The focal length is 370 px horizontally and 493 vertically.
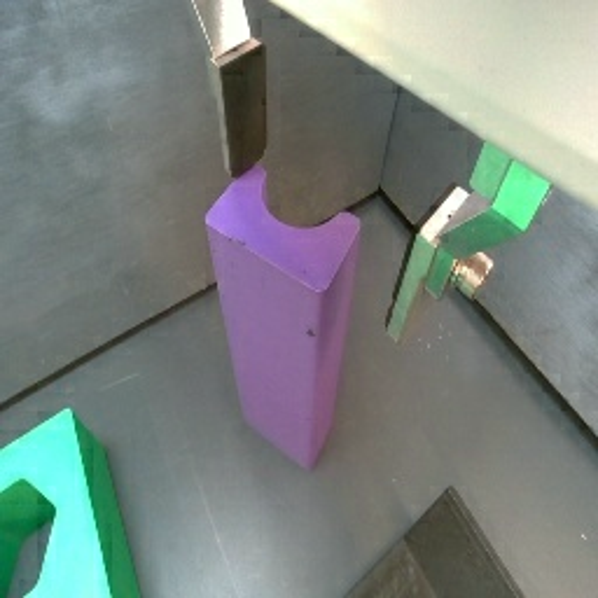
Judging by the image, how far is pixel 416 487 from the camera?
0.818ft

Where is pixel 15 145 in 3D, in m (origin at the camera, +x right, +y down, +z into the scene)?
(-0.200, -0.084, 0.262)

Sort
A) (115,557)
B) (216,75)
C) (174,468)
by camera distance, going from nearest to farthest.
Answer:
1. (216,75)
2. (115,557)
3. (174,468)

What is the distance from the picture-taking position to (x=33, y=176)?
0.876ft

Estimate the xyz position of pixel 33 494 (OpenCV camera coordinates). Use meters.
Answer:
(-0.154, 0.086, 0.217)

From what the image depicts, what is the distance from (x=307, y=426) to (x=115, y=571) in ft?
0.391

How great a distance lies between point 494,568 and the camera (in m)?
0.195

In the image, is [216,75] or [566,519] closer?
[216,75]

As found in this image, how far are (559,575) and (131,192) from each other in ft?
1.174

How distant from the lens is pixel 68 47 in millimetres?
269

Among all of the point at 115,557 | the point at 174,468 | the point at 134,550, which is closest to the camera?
the point at 115,557

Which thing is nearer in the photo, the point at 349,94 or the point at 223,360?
the point at 223,360

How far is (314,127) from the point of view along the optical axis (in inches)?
13.58

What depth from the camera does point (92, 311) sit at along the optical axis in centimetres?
29.0

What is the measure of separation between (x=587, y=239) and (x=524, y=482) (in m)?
0.142

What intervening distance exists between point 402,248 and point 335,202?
0.243ft

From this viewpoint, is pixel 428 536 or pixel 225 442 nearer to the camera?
pixel 428 536

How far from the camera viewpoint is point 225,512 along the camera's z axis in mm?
243

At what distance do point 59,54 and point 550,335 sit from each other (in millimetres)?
400

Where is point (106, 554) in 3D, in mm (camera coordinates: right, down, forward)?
(-99, 101, 193)

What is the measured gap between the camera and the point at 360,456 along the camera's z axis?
259mm

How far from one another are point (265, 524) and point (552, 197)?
284 mm

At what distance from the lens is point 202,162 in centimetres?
31.1
